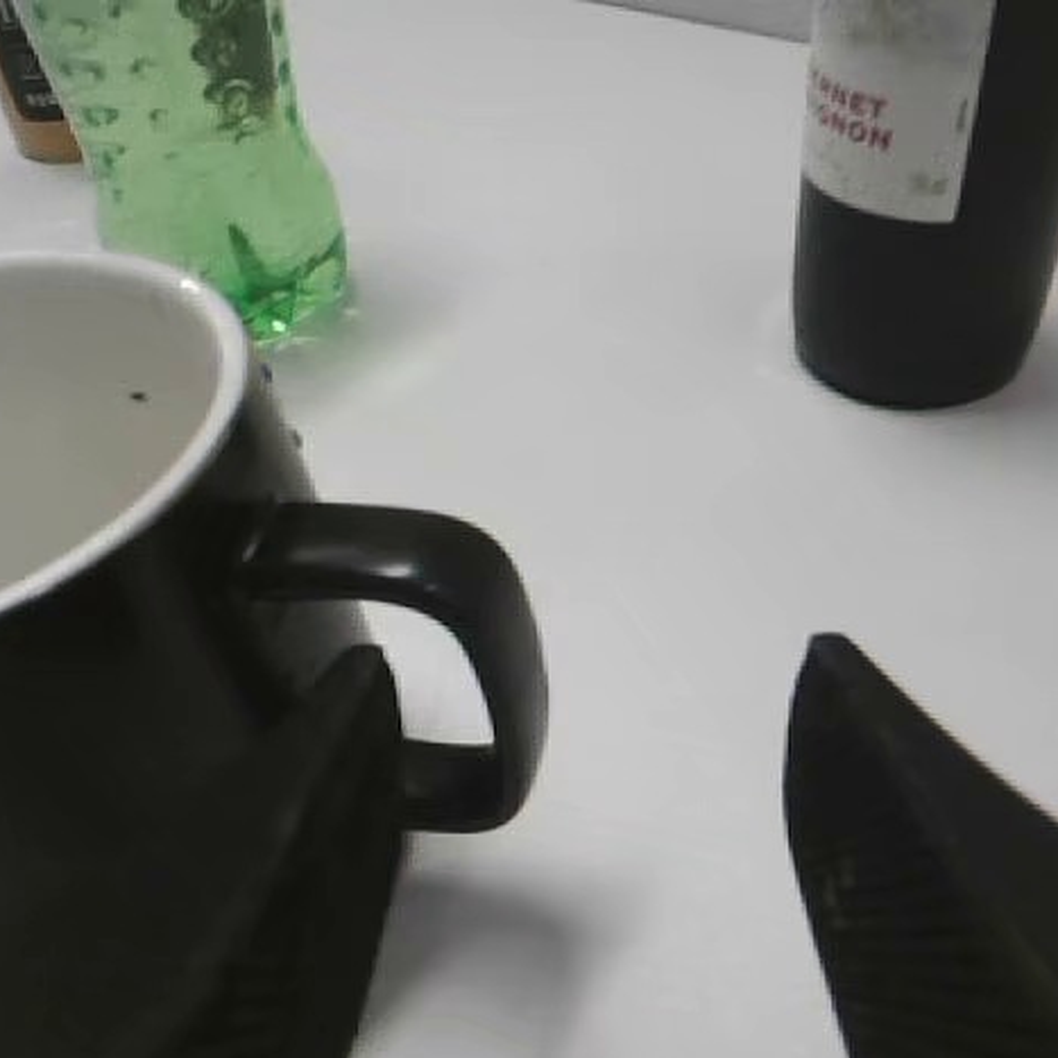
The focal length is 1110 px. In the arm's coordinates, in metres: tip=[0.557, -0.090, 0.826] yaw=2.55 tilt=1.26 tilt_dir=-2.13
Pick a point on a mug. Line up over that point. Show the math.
Mug: at (37, 751)
Going straight down, the gripper lands at: (633, 983)
Offset right in the picture ~ -0.055 m
Offset up in the picture ~ -0.007 m (measured parallel to the ground, though from here the point appears above the landing spot)
Picture right, in the arm's axes = (cos(yaw), sin(yaw)) = (cos(2.55), sin(2.55)) = (-0.830, 0.558)
Picture up, in the arm's axes = (-sin(yaw), cos(yaw)) = (-0.558, -0.830)
Move = offset right * picture right + offset up * picture up = -0.055 * (-0.830, 0.558) + (-0.007) * (-0.558, -0.830) = (0.050, -0.025) m
Target = tip + move = (0.557, -0.090) + (0.050, -0.025) = (0.607, -0.115) m
Length of the move = sqrt(0.050**2 + (-0.025)**2) = 0.056 m
Lined up before the move (within 0.02 m)? 0.056 >= 0.02, so no
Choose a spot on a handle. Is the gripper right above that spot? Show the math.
Handle: at (483, 658)
Going straight down, the gripper lands at: (633, 983)
Offset right in the picture ~ -0.015 m
Offset up in the picture ~ 0.015 m
Picture right, in the arm's axes = (cos(yaw), sin(yaw)) = (cos(2.55), sin(2.55)) = (-0.830, 0.558)
Picture up, in the arm's axes = (-sin(yaw), cos(yaw)) = (-0.558, -0.830)
Move = offset right * picture right + offset up * picture up = -0.015 * (-0.830, 0.558) + 0.015 * (-0.558, -0.830) = (0.004, -0.021) m
Target = tip + move = (0.557, -0.090) + (0.004, -0.021) = (0.561, -0.111) m
Length of the move = sqrt(0.004**2 + (-0.021)**2) = 0.021 m
Lined up (within 0.02 m)? 0.021 >= 0.02, so no
